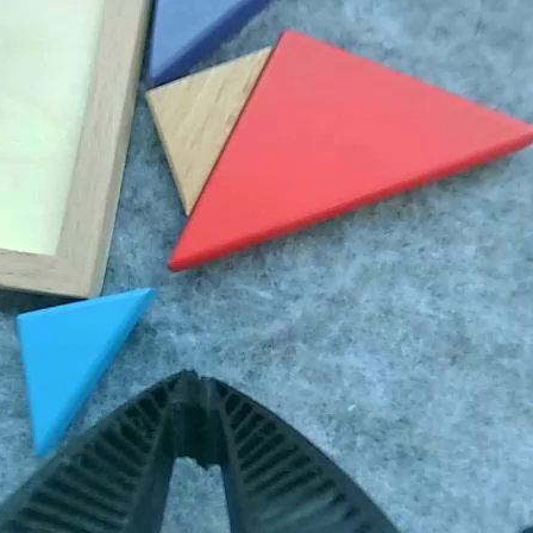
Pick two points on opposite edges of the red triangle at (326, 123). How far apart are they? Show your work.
Real span ≈ 4.7 cm
Opposite edges: (294, 31), (356, 206)
Span in the image = √((356 − 294)² + (206 − 31)²) = 186 px
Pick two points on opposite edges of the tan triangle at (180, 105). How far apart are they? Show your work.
Real span ≈ 2.3 cm
Opposite edges: (149, 90), (230, 131)
Span in the image = √((230 − 149)² + (131 − 90)²) = 91 px
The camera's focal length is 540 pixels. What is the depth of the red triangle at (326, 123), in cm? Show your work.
Distance = focal length × real span / span in the image = 540 × 4.7 / 186 = 13.6 cm
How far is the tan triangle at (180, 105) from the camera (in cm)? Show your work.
Distance = focal length × real span / span in the image = 540 × 2.3 / 91 = 13.6 cm
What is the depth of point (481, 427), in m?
0.127
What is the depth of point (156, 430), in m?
0.102
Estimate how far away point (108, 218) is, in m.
0.137
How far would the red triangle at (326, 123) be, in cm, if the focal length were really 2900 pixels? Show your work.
Distance = focal length × real span / span in the image = 2900 × 4.7 / 186 = 73.3 cm
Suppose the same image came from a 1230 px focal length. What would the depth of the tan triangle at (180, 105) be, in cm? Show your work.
Distance = focal length × real span / span in the image = 1230 × 2.3 / 91 = 31.1 cm
